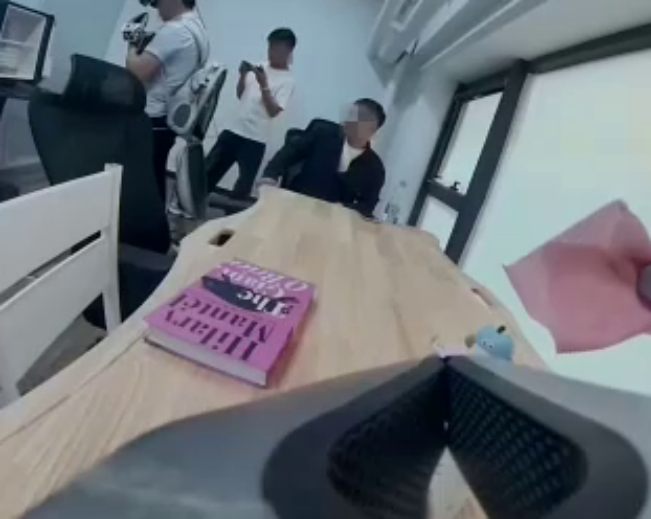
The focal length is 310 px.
Q1. How far is the blue cap at (488, 342) from where the picture was taken?
[A] 0.131 m
[B] 0.201 m
A1. B

Q2. Between the spot at (413, 84) and the lifted cloth at (591, 279), which is at greater depth?
[A] the lifted cloth at (591, 279)
[B] the spot at (413, 84)
A2. B

Q3. How far apart, point to point, are the blue cap at (488, 342) and the lifted cloth at (591, 279)?
[A] 0.039 m
[B] 0.084 m
A3. B

